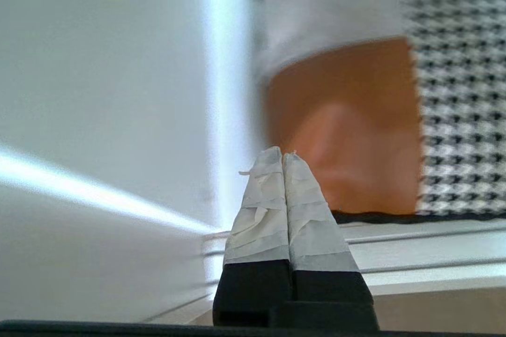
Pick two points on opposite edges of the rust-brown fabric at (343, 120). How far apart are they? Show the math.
Real size ≈ 20.3 cm
Edges: (333, 50), (358, 212)
Size in pixels = √((358 − 333)² + (212 − 50)²) = 164 px
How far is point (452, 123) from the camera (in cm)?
33.2
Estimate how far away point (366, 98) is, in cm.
34.0
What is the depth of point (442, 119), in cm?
33.1
